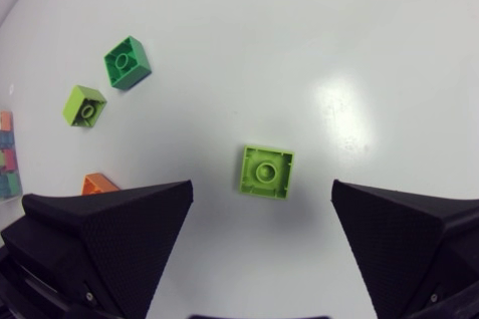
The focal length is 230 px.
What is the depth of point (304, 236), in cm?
16.2
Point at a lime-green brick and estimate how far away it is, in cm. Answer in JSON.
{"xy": [85, 103], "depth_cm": 15.6}
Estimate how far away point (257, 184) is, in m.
0.153
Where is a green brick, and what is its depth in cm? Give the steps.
Position in the image: (266, 171)
Opposite edges: (242, 168), (290, 175)
Size in the image = sqrt((290 - 242)**2 + (175 - 168)**2) = 49 px
True size ~ 3.3 cm
Distance = focal length * true size / size in the image = 230 * 3.3 / 49 = 15.5 cm
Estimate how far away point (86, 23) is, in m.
0.179
